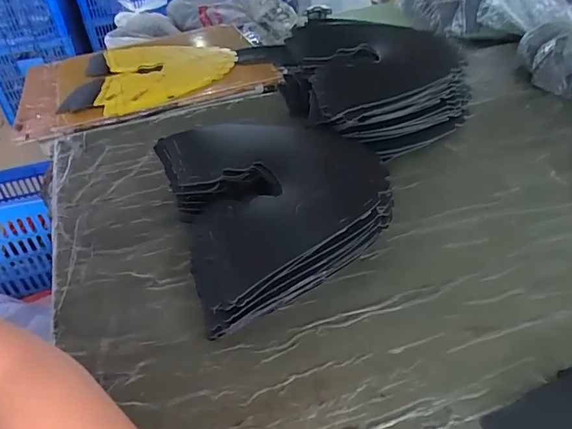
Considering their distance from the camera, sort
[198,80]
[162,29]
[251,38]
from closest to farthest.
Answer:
[198,80] < [251,38] < [162,29]

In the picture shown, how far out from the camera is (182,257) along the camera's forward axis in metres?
0.489

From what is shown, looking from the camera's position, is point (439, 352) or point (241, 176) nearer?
point (439, 352)

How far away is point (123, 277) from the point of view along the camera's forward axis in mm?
469

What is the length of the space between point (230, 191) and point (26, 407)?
280 millimetres

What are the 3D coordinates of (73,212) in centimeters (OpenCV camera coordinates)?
(-26.4, -0.2, 55.1)

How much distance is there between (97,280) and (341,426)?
28.0cm

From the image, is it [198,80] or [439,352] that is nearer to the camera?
[439,352]

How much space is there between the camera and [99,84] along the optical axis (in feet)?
2.695

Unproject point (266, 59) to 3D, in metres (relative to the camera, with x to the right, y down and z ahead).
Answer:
(-0.038, -0.299, 0.872)

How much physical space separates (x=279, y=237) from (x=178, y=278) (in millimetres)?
133

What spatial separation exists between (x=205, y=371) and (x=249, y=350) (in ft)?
0.142

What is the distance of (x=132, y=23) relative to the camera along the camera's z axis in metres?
1.338

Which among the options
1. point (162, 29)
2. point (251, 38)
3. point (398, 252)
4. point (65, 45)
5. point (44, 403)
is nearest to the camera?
point (44, 403)

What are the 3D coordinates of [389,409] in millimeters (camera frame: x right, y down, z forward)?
(84, 158, 369)

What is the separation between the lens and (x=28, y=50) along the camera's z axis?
195.0cm

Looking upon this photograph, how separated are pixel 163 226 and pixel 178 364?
183mm

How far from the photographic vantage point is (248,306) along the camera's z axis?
0.371m

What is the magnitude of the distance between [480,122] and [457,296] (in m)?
0.311

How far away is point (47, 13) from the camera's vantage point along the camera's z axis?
1.898 meters

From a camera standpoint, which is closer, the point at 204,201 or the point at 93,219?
the point at 204,201

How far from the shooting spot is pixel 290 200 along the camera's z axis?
44.1 centimetres

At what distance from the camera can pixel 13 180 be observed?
50.00 inches
